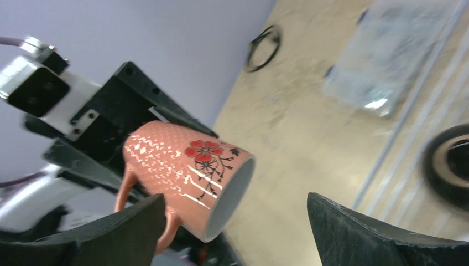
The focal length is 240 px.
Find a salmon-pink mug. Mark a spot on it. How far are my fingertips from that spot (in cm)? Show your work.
Where the fingertips would meet: pixel (235, 195), depth ≈ 14.6 cm
Salmon-pink mug: pixel (186, 165), depth ≈ 17.7 cm
Ahead = object depth - fingertip depth = 17.7 - 14.6 = 3.1 cm
Right of the fingertips ≈ -3.6 cm
Down from the fingertips ≈ -1.4 cm
Distance = √(ahead² + right² + down²) = √(3.1² + (-3.6)² + (-1.4)²) = 5.0 cm
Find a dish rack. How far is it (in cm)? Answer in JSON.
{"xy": [396, 199], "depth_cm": 34.5}
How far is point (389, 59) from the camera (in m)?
0.41
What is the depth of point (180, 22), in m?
0.71
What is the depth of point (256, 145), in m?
0.63
